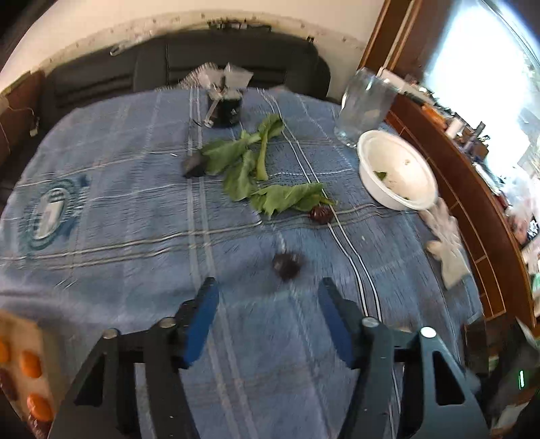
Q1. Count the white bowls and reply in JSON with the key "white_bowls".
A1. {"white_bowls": 1}

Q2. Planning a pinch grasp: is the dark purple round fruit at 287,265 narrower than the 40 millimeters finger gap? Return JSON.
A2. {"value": true}

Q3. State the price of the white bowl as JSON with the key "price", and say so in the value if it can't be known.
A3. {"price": "can't tell from the photo"}

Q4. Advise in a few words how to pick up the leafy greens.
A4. Grip the stalk gently, avoiding the leaves.

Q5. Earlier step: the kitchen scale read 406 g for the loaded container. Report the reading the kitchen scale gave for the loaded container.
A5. The kitchen scale read 406 g.

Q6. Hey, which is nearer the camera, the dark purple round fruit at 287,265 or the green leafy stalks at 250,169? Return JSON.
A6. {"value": "dark purple round fruit"}

